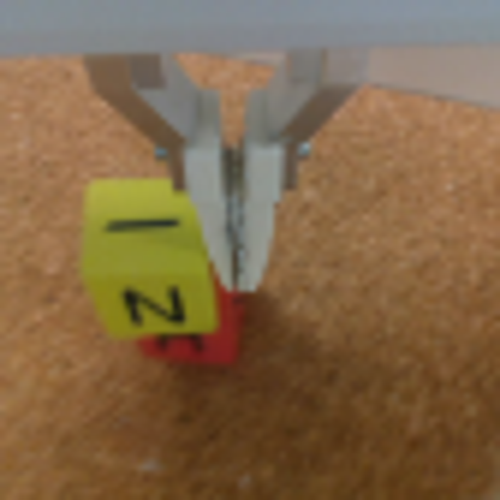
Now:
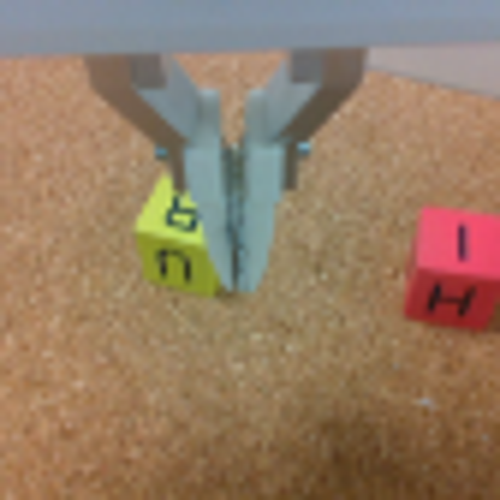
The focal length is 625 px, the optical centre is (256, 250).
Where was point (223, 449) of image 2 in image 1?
out of view
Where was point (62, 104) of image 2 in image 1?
out of view
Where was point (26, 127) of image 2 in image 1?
out of view
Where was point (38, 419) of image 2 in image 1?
out of view
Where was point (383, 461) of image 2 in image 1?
out of view
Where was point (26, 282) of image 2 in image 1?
out of view
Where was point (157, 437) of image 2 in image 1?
out of view
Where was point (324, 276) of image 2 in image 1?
[49, 308]
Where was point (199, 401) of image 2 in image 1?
out of view
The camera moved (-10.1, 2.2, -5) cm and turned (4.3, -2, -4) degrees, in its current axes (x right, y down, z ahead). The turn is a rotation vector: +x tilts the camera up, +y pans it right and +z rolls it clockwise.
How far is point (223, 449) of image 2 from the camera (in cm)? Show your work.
Same point in image 1: out of view, so can't triangulate
Depth by eye ≈ 23.2 cm
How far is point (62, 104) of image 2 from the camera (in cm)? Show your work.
Same point in image 1: out of view, so can't triangulate
Depth by eye ≈ 35.9 cm
